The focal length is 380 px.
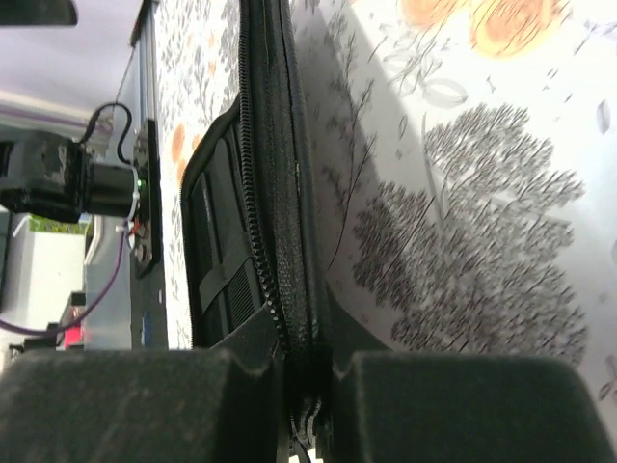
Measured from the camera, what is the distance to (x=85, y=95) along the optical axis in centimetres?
69.2

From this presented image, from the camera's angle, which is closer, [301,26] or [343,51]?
[343,51]

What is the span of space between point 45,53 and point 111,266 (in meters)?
0.357

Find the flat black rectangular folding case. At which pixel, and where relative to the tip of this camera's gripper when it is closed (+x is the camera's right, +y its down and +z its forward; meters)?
(275, 192), offset (-0.008, -0.031, -0.047)

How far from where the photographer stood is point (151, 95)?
489mm

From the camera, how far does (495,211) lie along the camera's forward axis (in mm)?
122

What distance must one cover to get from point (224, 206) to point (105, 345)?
0.450 meters

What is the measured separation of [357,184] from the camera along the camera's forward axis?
6.81 inches

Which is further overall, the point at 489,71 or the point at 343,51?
the point at 343,51

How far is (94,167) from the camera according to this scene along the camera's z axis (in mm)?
421

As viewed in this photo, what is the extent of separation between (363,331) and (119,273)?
0.546m

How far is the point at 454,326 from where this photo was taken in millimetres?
129

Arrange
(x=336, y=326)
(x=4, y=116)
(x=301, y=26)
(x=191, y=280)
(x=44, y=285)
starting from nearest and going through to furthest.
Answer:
(x=336, y=326) → (x=301, y=26) → (x=191, y=280) → (x=4, y=116) → (x=44, y=285)

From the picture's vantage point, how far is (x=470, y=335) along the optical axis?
0.124 m

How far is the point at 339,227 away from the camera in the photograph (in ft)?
0.591

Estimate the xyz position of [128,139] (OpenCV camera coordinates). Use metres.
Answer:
(-0.278, -0.149, 0.580)

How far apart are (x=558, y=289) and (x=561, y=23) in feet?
0.257

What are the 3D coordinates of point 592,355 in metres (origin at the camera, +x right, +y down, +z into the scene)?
(0.074, 0.031, 0.098)
